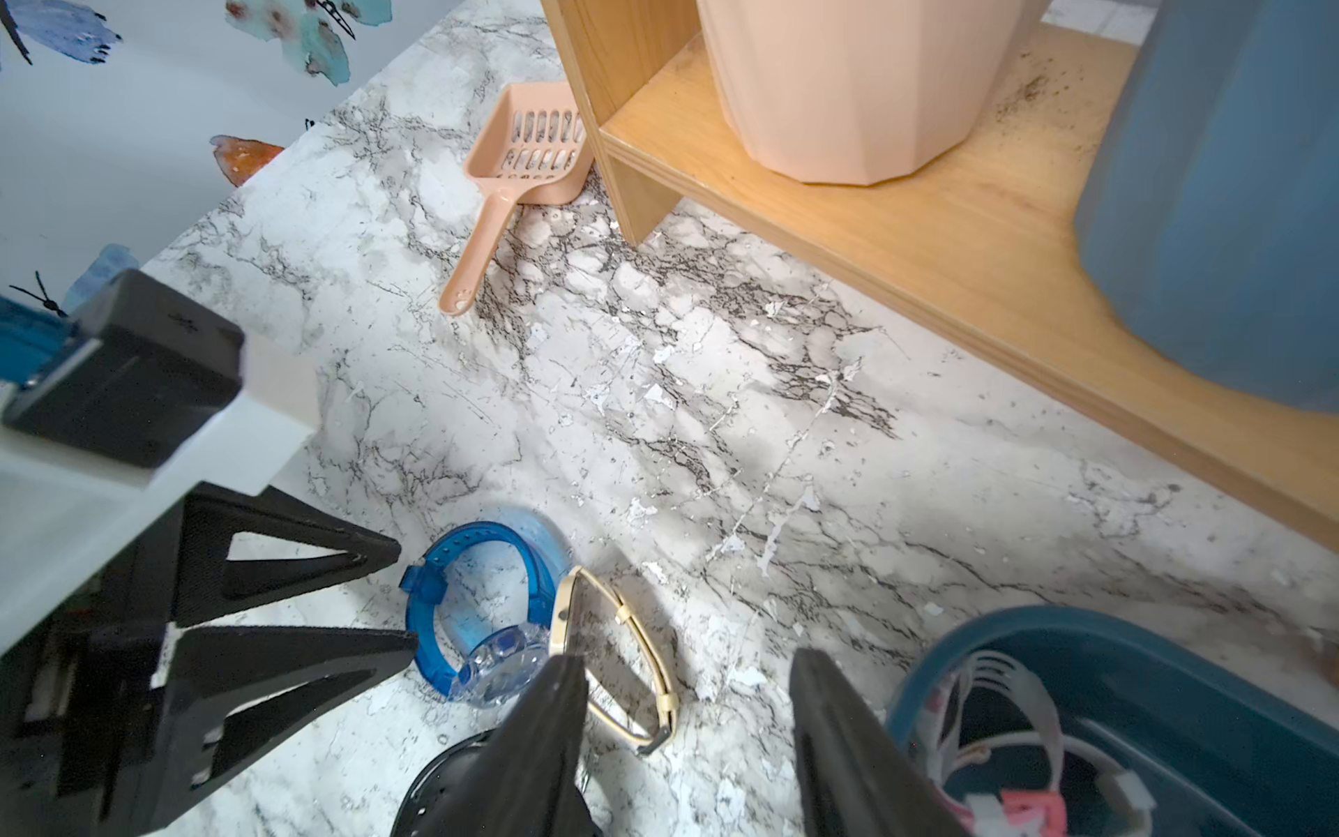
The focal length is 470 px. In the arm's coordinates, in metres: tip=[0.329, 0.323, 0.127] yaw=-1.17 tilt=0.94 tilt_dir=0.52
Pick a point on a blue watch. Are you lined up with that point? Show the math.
Blue watch: pixel (504, 660)
Where the gripper would land if it went straight down: (719, 676)
Error right in the image ≈ -0.081 m
Error up in the image ≈ 0.005 m
Image right, in the arm's axes = (cos(yaw), sin(yaw)) = (cos(-1.17), sin(-1.17)) = (0.390, -0.921)
Image up, in the arm's axes = (-sin(yaw), cos(yaw)) = (0.921, 0.390)
Move = error right × image right + error up × image up = -0.081 × (0.390, -0.921) + 0.005 × (0.921, 0.390) = (-0.027, 0.077) m
New position = tip + move = (0.329, 0.323) + (-0.027, 0.077) = (0.302, 0.400) m
Length of the move = √((-0.027)² + 0.077²) = 0.082 m
Lined up (within 0.02 m)? 0.082 ≥ 0.02, so no
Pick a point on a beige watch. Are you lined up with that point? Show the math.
Beige watch: pixel (662, 681)
Where the gripper would land if it went straight down: (719, 676)
Error right in the image ≈ -0.021 m
Error up in the image ≈ -0.002 m
Image right, in the arm's axes = (cos(yaw), sin(yaw)) = (cos(-1.17), sin(-1.17)) = (0.390, -0.921)
Image up, in the arm's axes = (-sin(yaw), cos(yaw)) = (0.921, 0.390)
Move = error right × image right + error up × image up = -0.021 × (0.390, -0.921) + (-0.002) × (0.921, 0.390) = (-0.010, 0.019) m
New position = tip + move = (0.329, 0.323) + (-0.010, 0.019) = (0.319, 0.342) m
Length of the move = √((-0.010)² + 0.019²) = 0.021 m
Lined up (within 0.02 m)? 0.021 ≥ 0.02, so no
